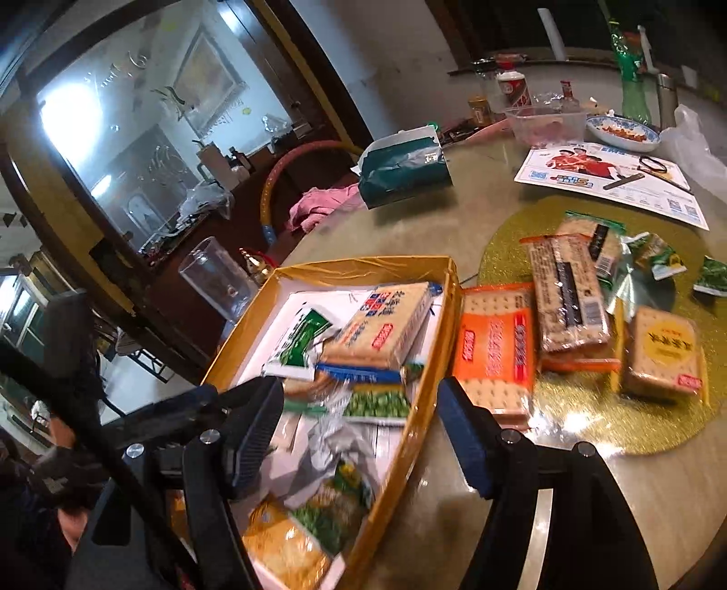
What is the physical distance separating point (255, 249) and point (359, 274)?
1022 millimetres

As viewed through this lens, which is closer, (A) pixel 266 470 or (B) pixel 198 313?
(A) pixel 266 470

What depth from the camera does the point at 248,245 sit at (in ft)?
3.75

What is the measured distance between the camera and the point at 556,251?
7.23 inches

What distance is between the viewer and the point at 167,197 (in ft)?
3.15

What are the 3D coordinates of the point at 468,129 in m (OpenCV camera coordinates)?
(0.253, -0.418, 0.526)

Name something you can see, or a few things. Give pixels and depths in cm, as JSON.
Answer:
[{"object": "blue-edged cracker pack", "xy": [386, 327], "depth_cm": 19.9}, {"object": "gold mat", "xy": [590, 408], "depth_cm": 13.6}, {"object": "table", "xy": [409, 226], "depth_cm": 40.1}, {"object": "yellow tray", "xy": [443, 317], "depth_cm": 18.6}]

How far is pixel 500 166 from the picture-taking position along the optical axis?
0.40 m

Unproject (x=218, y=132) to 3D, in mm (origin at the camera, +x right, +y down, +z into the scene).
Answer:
(-678, -839, 1020)

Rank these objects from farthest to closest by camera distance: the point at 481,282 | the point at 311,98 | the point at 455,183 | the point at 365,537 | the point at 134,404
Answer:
the point at 134,404 → the point at 311,98 → the point at 455,183 → the point at 481,282 → the point at 365,537

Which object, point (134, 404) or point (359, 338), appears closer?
point (359, 338)

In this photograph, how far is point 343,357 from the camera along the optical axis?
19.1 centimetres

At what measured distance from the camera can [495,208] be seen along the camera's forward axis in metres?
0.34

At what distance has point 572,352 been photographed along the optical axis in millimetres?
148

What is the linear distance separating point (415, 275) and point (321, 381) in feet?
0.41

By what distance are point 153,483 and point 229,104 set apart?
1550mm

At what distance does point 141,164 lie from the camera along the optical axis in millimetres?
824

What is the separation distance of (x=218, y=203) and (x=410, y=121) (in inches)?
48.03
